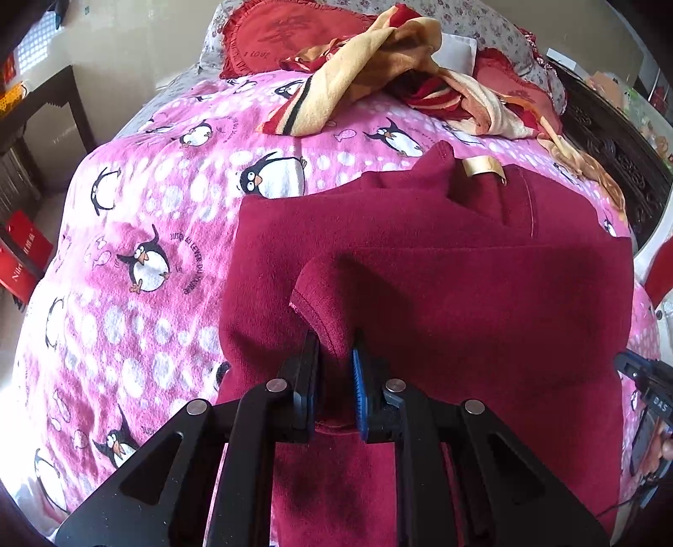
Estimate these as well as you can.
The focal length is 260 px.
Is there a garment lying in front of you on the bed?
Yes, a garment is lying on the bed.

In this picture, how far from the camera is the spot at pixel (308, 379) in mm?
82 millimetres

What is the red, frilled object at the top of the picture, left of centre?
A pillow or cushion

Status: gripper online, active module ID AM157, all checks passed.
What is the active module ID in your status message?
AM157

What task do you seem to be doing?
Folding a garment

